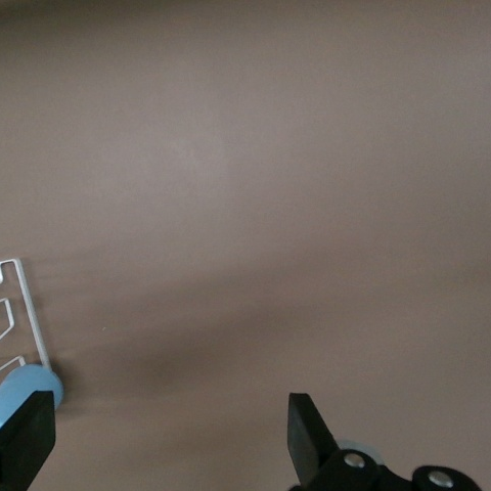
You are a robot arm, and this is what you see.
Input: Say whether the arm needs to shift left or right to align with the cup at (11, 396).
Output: left
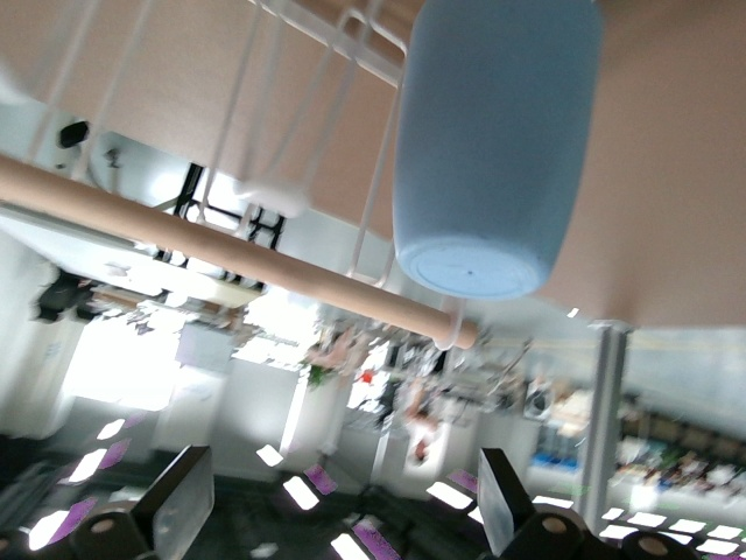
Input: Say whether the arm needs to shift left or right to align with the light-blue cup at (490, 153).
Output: right
